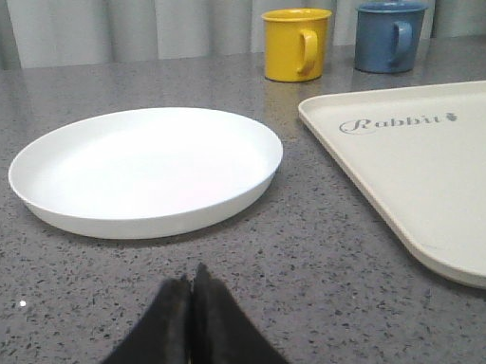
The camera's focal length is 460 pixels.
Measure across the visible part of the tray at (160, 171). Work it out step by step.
Actual span ≈ 17.3 cm
Opposite edges: (12, 188), (281, 158)
Apparent span = sqrt((281 - 12)^2 + (188 - 158)^2) = 271 px
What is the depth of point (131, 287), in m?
0.229
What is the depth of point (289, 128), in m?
0.410
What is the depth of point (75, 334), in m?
0.203
